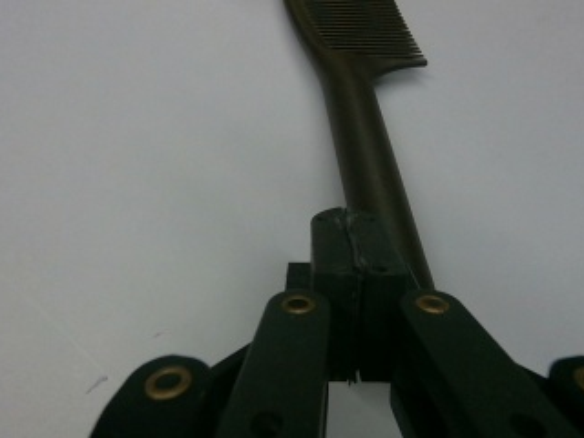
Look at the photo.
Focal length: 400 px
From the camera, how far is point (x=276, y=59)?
~6.6 in
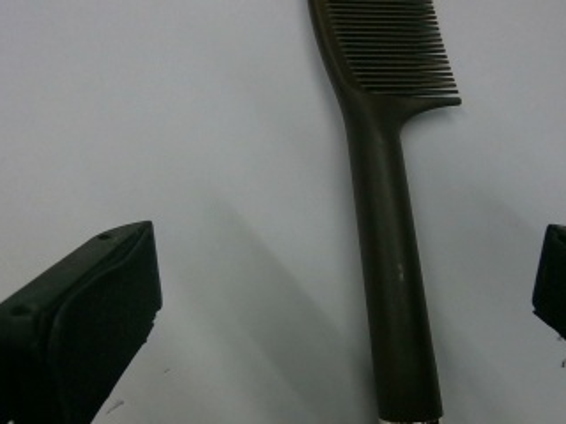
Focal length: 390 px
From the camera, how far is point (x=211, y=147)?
~5.7 in
